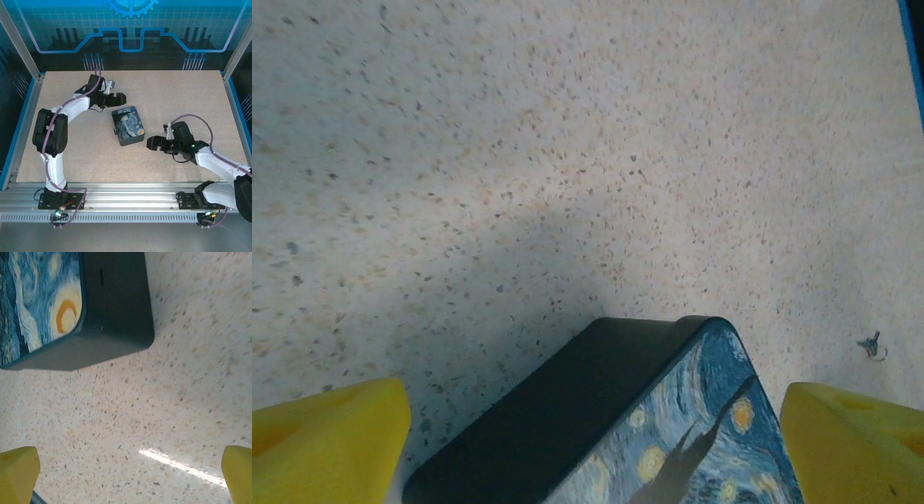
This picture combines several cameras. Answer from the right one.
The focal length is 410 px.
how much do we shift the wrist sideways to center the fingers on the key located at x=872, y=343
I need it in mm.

Maybe 264 mm right.

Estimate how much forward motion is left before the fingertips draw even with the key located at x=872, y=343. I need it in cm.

23.9 cm from the fingertips.

